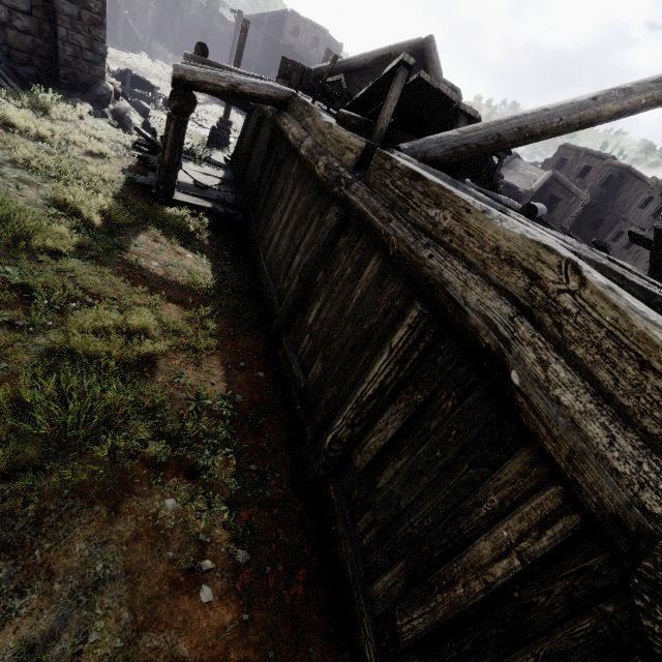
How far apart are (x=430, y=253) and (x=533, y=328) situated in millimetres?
1091

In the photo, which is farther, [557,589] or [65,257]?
[65,257]

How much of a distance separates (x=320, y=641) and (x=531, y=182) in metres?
22.7

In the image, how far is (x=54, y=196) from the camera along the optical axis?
5.80 m

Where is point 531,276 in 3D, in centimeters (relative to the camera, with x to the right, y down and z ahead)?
(129, -35, 213)

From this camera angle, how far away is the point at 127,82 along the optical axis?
15.7 metres

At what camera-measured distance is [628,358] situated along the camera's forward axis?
1623mm

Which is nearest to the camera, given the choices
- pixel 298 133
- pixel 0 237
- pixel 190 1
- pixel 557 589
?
pixel 557 589

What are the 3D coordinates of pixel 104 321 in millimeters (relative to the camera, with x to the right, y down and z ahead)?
(-2790, -121, 4086)

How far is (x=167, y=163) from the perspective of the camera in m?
7.53

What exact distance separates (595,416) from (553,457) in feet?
1.00

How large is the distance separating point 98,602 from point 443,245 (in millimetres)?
3792

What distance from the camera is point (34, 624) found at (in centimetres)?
223

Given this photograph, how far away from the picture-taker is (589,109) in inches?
180

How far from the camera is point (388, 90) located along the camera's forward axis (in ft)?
17.9

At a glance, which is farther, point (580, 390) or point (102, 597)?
point (102, 597)

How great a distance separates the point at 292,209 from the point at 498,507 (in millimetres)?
5671

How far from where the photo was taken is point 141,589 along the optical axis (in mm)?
2432

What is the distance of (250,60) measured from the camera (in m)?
41.2

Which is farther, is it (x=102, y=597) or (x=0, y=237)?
(x=0, y=237)

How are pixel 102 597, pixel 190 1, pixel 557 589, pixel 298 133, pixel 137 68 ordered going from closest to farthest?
pixel 557 589, pixel 102 597, pixel 298 133, pixel 137 68, pixel 190 1

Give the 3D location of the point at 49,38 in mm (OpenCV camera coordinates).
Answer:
(-8522, -8835, 10008)

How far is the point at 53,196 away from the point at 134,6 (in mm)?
38354
